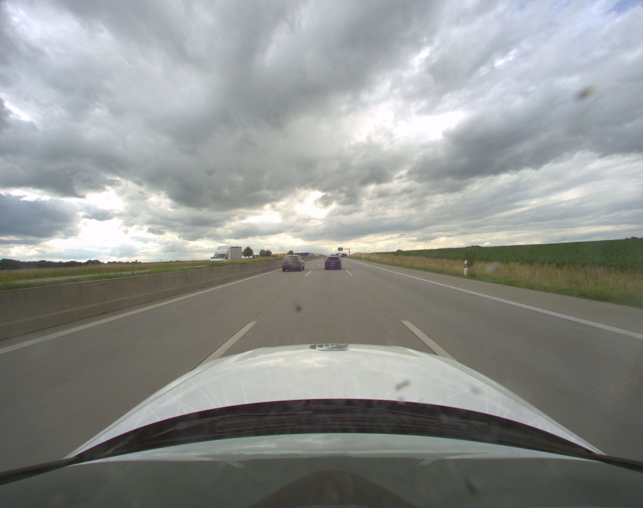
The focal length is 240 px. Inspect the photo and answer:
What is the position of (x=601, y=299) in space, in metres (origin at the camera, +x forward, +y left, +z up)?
(7.43, -8.52, -1.44)

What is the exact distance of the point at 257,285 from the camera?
40.5 feet

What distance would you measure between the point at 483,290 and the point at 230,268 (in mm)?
13776

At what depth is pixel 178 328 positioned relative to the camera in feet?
16.7

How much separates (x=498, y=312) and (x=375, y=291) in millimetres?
4383

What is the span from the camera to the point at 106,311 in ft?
22.0

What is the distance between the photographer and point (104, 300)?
6668 millimetres

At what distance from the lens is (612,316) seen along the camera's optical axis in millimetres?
5473

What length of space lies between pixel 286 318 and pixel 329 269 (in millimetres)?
19643

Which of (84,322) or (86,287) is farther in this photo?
(86,287)

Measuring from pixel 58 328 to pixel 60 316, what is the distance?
431 millimetres

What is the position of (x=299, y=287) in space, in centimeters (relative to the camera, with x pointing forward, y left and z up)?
(1133, 127, -162)

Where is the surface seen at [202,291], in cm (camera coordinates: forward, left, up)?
(1057, 544, -168)

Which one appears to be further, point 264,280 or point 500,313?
point 264,280

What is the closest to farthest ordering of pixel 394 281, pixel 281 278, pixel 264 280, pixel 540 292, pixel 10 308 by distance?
pixel 10 308 → pixel 540 292 → pixel 394 281 → pixel 264 280 → pixel 281 278

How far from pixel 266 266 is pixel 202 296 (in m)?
14.8

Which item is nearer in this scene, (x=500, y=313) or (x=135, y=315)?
(x=500, y=313)

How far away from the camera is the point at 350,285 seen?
11.9 metres

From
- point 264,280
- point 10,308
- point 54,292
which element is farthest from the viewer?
point 264,280

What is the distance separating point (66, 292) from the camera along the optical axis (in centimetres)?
580

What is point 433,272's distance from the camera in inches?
745

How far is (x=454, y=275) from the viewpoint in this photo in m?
16.3

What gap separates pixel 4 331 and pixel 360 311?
7.26 meters
